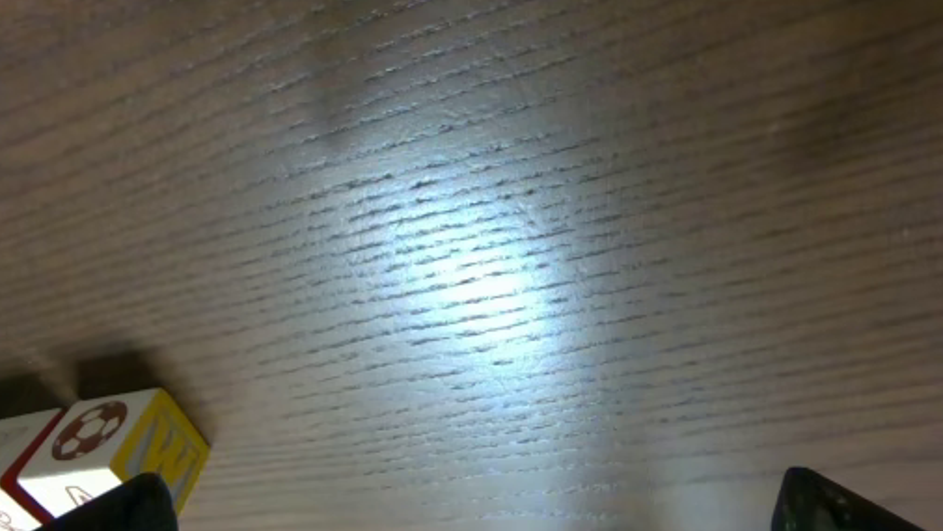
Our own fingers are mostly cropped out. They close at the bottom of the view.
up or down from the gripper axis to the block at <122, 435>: down
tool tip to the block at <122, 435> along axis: 0.059m
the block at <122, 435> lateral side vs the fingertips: left
